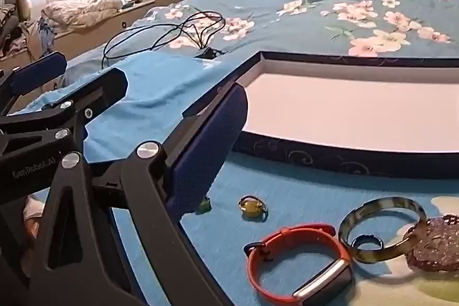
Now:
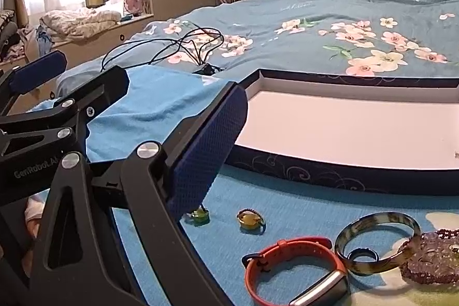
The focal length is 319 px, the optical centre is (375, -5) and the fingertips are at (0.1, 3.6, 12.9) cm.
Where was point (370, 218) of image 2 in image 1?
[374, 203]
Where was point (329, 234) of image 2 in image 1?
[332, 221]
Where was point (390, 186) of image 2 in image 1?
[394, 169]
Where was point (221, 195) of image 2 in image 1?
[222, 182]
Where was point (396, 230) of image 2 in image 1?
[401, 216]
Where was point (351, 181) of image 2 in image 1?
[355, 165]
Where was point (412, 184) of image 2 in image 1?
[417, 167]
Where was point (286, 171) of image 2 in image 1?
[289, 155]
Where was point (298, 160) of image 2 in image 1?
[300, 144]
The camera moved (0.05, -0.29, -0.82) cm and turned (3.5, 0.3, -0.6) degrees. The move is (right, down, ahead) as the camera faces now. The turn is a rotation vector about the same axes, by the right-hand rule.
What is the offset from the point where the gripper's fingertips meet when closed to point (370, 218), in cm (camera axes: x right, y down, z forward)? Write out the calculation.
Match in image 1: (374, 203)
Lens distortion: too large to triangulate
Estimated depth ≈ 20.0 cm
Right of the camera ≈ -0.4 cm
Down from the camera ≈ 17.0 cm
Offset = (right, down, depth) - fingertips = (-0.4, 17.0, 20.0) - (0.1, 3.6, 12.9) = (-0.5, 13.4, 7.1) cm
Between the fingers? no
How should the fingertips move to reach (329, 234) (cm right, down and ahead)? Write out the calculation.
Match in image 1: (332, 221)
Lens distortion: too large to triangulate
Estimated depth ≈ 19.1 cm
Right of the camera ≈ -3.5 cm
Down from the camera ≈ 18.2 cm
Offset = (right, down, depth) - fingertips = (-3.5, 18.2, 19.1) - (0.1, 3.6, 12.9) = (-3.6, 14.6, 6.2) cm
Between the fingers? no
